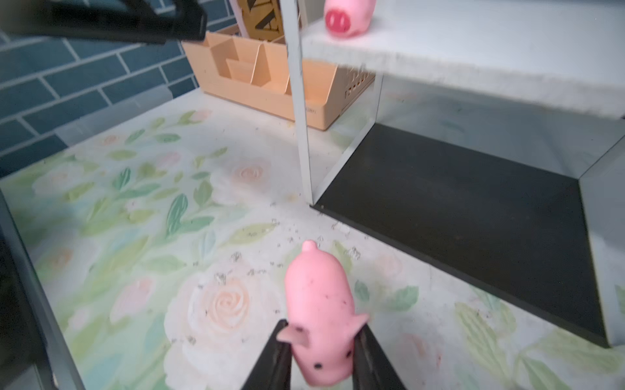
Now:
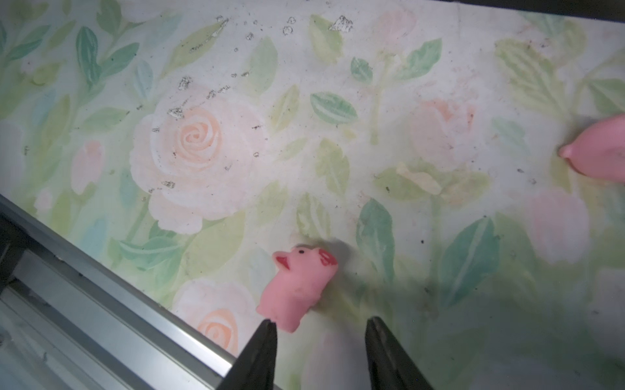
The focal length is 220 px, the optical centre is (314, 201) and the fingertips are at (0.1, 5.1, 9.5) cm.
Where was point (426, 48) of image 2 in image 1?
[408, 291]
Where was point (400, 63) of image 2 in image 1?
[389, 296]
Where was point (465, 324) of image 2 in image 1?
out of view
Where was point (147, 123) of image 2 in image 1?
[196, 279]
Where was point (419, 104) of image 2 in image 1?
[400, 334]
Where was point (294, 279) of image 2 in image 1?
out of view
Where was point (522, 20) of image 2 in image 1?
[472, 292]
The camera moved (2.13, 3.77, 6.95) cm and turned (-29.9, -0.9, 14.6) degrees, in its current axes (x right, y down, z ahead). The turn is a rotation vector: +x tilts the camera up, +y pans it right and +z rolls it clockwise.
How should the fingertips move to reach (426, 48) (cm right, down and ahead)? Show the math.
In image 1: (408, 291)
Lens distortion: small, but non-square pixels can throw off triangulation
Depth by eye ≈ 15.0 cm
Right of the camera ≈ 7.7 cm
Down from the camera ≈ -9.8 cm
Offset = (right, down, depth) − fingertips = (7.7, -9.8, 15.0) − (0.1, 5.1, 9.5) = (7.6, -14.9, 5.5) cm
Between the fingers? no
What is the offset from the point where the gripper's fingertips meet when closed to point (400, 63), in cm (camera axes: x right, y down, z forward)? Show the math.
In image 1: (389, 296)
Lens distortion: small, but non-square pixels can throw off triangulation
Depth by eye ≈ 15.1 cm
Right of the camera ≈ 5.9 cm
Down from the camera ≈ -8.9 cm
Offset = (right, down, depth) − fingertips = (5.9, -8.9, 15.1) − (0.1, 5.1, 9.5) = (5.8, -14.0, 5.6) cm
Between the fingers? no
